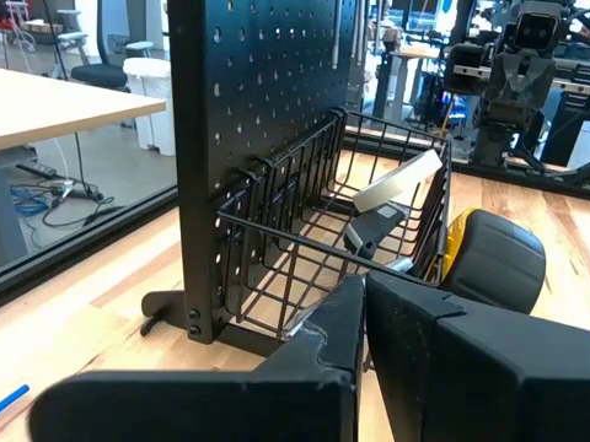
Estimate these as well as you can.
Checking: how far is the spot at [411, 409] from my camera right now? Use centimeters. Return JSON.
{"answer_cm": 6.9}

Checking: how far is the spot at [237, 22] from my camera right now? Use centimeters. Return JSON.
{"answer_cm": 21.7}

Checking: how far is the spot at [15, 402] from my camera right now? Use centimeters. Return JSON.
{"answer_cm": 25.3}

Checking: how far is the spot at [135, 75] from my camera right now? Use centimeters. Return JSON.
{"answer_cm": 297.0}

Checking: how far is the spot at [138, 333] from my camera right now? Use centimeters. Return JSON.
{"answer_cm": 30.7}

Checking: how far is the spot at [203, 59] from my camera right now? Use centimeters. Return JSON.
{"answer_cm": 19.8}

